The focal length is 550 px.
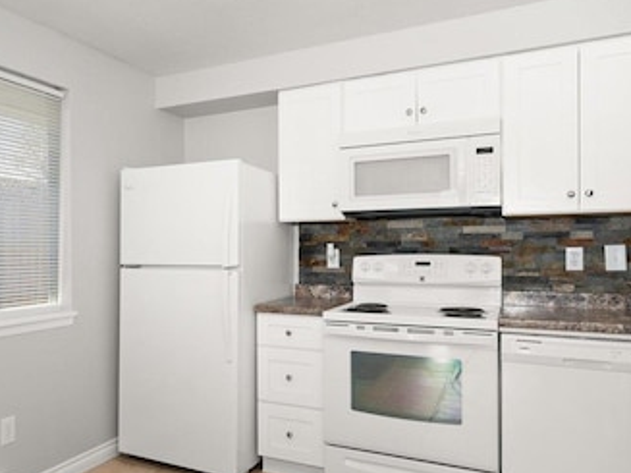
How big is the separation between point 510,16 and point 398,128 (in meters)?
0.73

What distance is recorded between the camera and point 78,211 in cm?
295

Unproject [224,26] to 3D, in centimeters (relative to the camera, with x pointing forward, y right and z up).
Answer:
(297, -50, 113)

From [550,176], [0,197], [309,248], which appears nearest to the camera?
[0,197]

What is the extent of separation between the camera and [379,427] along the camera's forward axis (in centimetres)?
279

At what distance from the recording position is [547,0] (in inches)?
117

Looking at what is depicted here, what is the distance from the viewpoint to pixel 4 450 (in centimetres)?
240

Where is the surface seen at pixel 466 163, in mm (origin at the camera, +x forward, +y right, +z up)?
(3052, 740, 370)

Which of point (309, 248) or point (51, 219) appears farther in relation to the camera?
point (309, 248)

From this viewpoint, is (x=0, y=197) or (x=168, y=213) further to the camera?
(x=168, y=213)

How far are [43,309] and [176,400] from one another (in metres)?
0.92

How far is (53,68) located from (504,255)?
2.70m

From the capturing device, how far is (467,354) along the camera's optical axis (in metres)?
2.68

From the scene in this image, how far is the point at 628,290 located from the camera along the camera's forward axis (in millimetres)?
3150

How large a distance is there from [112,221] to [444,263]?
77.9 inches

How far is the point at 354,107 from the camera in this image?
327 cm

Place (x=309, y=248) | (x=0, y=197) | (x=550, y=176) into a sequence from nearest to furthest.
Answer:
(x=0, y=197) → (x=550, y=176) → (x=309, y=248)

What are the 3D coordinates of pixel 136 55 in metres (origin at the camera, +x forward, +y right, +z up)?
(3.27, -1.11, 1.12)

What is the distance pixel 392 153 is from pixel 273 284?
3.41 feet

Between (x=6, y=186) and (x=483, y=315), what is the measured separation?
8.15 feet

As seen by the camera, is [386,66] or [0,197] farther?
[386,66]

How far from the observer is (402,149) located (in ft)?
10.4

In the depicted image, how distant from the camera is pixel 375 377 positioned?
2824mm
